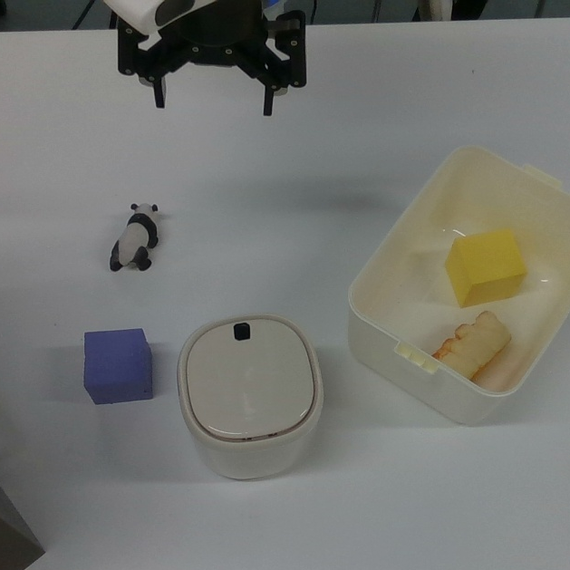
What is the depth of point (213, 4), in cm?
54.1
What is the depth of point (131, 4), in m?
0.491
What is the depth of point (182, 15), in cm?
55.7
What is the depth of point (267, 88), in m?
0.666
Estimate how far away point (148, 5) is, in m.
0.491
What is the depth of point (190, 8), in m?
0.547
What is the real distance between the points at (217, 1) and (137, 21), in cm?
7.0
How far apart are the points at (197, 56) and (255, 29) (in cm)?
5.0
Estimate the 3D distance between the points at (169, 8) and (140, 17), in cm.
2.1
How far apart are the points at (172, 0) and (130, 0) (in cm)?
2.7
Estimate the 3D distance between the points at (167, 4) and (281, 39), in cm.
13.8
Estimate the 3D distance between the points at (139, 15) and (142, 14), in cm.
0.3
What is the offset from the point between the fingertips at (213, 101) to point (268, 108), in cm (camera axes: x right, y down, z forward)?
4.8, 0.9, -1.2
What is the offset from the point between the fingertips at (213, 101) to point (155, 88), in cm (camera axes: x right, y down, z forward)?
-4.5, -0.3, -3.1
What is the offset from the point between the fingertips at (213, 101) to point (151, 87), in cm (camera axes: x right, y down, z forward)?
-4.9, -0.5, -2.6
